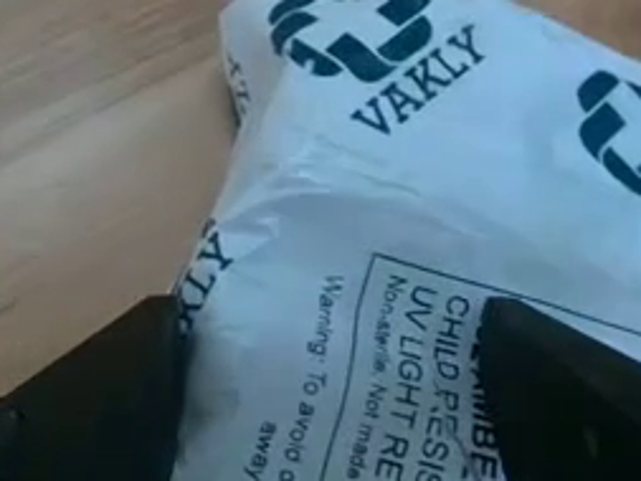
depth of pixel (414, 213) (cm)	10.7
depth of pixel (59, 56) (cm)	14.3
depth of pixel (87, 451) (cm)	6.6
